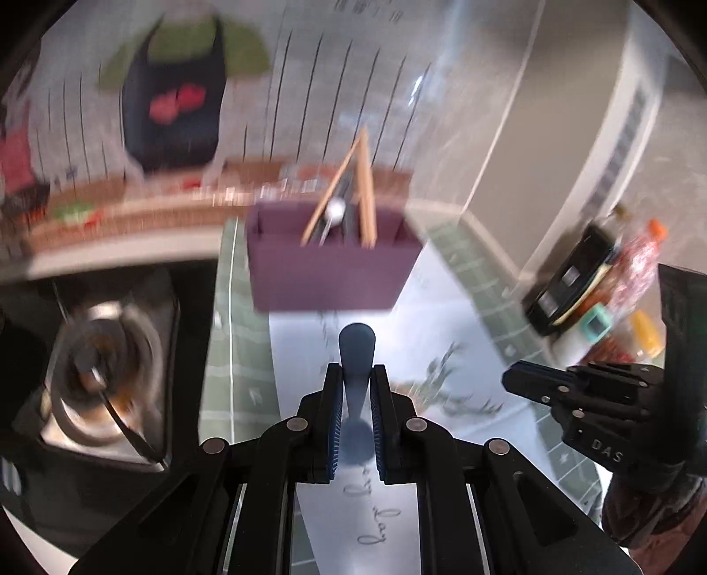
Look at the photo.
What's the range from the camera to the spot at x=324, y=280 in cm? Estimated at 28.8 centimetres.
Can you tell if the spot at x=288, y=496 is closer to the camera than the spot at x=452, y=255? yes
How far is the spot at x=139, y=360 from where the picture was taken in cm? Roughly 22.1 centimetres.
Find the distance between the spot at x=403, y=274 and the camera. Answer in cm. I'd say 30.8 centimetres.
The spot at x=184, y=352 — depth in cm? Approximately 24.7 centimetres.
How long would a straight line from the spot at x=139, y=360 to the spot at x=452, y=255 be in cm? I get 49.9 centimetres.
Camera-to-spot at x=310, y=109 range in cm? Estimated at 31.0 centimetres.
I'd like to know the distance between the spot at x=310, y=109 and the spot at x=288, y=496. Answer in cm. Roughly 40.7 centimetres.
